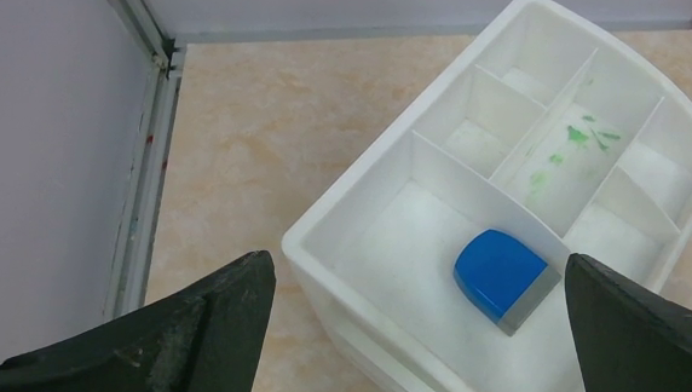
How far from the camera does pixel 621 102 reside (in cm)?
32.6

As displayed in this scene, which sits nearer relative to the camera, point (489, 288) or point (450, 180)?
point (489, 288)

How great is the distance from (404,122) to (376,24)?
0.438 meters

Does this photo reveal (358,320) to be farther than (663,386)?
Yes

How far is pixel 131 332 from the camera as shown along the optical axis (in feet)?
0.307

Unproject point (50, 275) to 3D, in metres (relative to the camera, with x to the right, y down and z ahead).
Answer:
(-0.268, 0.073, 0.515)

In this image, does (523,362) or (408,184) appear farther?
(408,184)

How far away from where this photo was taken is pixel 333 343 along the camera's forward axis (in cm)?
49.9

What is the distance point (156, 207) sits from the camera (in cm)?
60.4

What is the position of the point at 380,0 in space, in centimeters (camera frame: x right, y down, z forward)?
(4.5, -24.5, 65.6)

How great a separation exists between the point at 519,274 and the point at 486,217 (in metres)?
0.040

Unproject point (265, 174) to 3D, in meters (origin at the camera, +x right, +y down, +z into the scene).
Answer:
(-0.086, -0.023, 0.593)

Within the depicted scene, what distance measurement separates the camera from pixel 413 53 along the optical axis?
0.653m

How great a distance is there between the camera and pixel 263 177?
0.591m

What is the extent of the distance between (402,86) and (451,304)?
15.19 inches

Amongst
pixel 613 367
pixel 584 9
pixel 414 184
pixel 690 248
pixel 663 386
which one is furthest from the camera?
pixel 584 9

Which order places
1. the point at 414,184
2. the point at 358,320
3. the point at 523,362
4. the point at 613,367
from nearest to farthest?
the point at 613,367, the point at 358,320, the point at 523,362, the point at 414,184

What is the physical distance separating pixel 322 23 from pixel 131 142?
28.1 centimetres

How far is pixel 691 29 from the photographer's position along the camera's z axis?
0.657 meters

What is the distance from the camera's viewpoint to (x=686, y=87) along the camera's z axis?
0.594 meters

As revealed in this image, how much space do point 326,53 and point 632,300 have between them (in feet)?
1.985

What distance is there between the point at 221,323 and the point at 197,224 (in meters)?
0.474

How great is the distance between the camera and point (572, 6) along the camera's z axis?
65.1 centimetres
